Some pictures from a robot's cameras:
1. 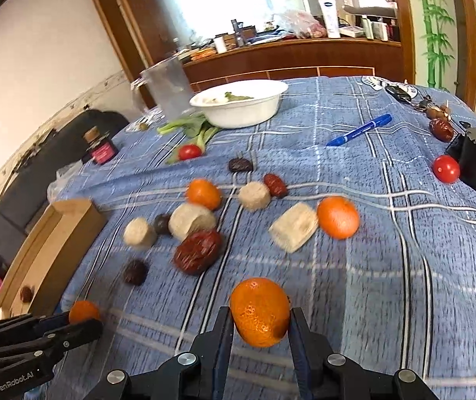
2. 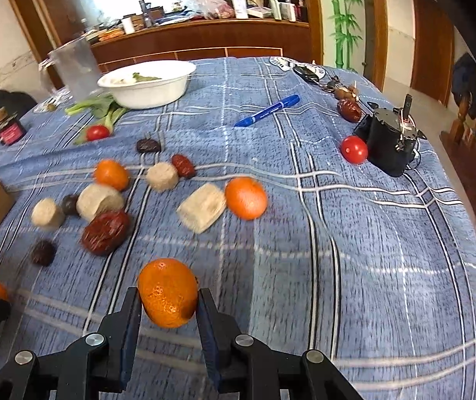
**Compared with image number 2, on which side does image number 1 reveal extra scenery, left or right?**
left

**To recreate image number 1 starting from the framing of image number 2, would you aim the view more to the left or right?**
left

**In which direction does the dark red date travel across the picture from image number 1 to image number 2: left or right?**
left

